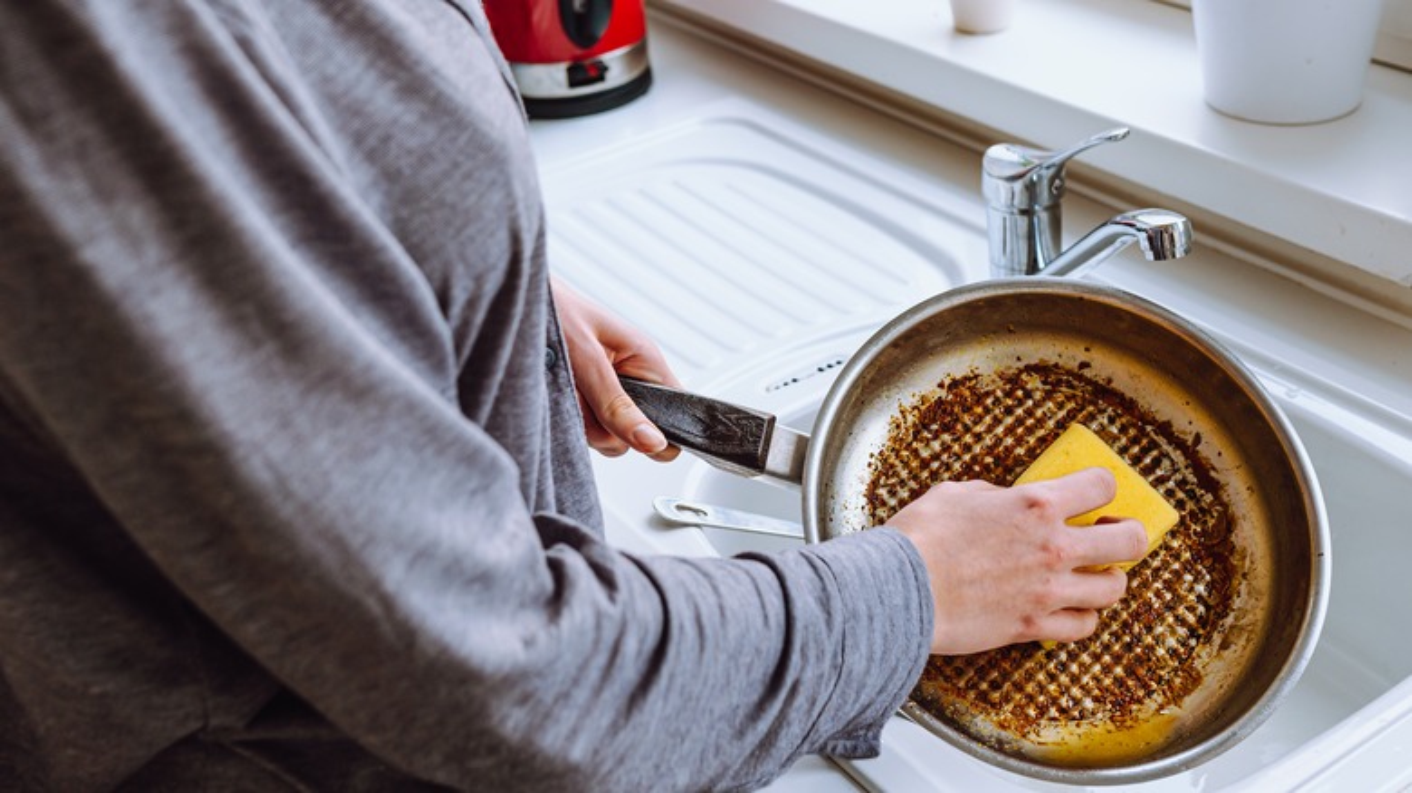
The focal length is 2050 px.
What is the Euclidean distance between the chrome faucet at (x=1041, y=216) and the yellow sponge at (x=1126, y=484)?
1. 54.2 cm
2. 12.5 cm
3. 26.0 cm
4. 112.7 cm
3. 26.0 cm
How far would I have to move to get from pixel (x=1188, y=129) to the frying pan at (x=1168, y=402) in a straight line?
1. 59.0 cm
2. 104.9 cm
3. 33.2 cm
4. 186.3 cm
3. 33.2 cm
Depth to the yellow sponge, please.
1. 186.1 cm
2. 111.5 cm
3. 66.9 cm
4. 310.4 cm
2. 111.5 cm
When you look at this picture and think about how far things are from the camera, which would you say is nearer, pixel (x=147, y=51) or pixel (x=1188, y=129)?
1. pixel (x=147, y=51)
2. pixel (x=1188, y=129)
1. pixel (x=147, y=51)
